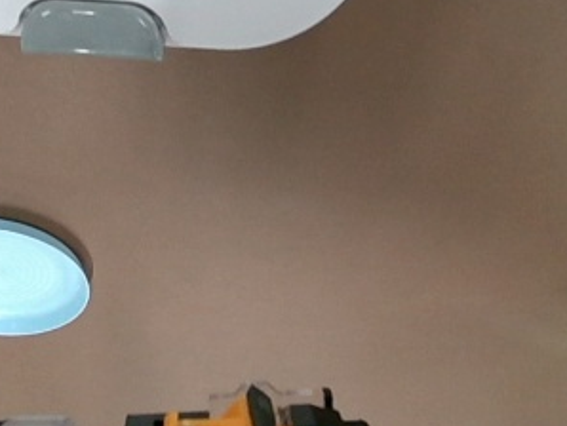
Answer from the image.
Query: the depth at the spot at <248, 225>? Use centimetres. A rough figure will do. Answer in JSON.
Result: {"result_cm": 69}
Query: Estimate the real-world distance between the spot at <166, 276> and the spot at <234, 407>. Use centimetres. A rough figure will do. Answer in JSON.
Result: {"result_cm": 61}
Query: Which is the more distant of the spot at <234, 407> and the spot at <368, 134>? Answer in JSON.
Result: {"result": "spot at <368, 134>"}
Query: Roughly how far is the spot at <394, 162> from the spot at <368, 134> in the actual scene? Use centimetres. A rough figure will do. Answer in JSON.
Result: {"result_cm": 4}
Query: Checking: how far is the spot at <394, 162> from my camera right now? Use centimetres. A rough figure will do. Answer in JSON.
Result: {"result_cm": 64}
Query: Check which of the spot at <58, 16> and the spot at <166, 276> is farther from the camera. Answer in JSON.
Result: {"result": "spot at <166, 276>"}
